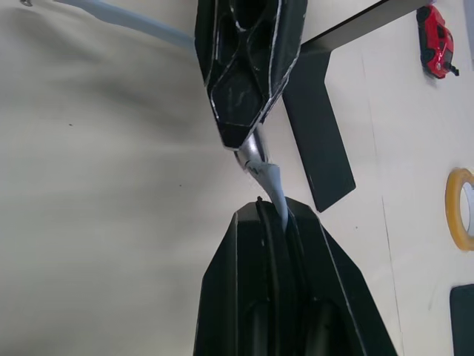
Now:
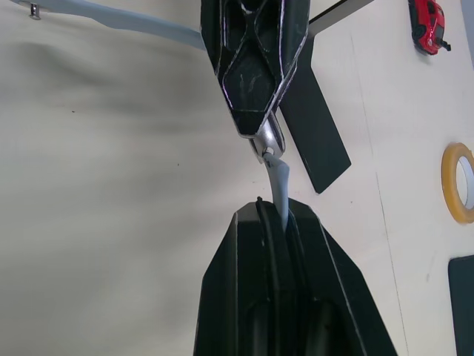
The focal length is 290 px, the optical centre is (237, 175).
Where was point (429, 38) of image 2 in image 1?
[438, 62]
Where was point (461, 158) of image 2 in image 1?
[465, 184]
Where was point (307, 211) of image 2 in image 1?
on the gripper
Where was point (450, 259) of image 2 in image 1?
[452, 288]
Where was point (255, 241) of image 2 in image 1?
on the gripper
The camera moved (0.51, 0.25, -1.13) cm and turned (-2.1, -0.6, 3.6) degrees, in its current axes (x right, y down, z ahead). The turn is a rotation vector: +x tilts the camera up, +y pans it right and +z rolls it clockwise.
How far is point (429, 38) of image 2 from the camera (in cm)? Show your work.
In image 1: (438, 62)
Lens distortion: small
With the camera's turn undone = (438, 62) rotated by (2.1, 0.6, -3.6) degrees = (438, 36)
Shift in x = 438 - 429 = 9 px, too small to triangulate
Depth ≈ 42.6 cm
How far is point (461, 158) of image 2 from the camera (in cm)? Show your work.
In image 1: (465, 184)
Lens distortion: small
With the camera's turn undone = (465, 184) rotated by (2.1, 0.6, -3.6) degrees = (470, 159)
Shift in x = 470 - 461 = 9 px, too small to triangulate
Depth ≈ 46.5 cm
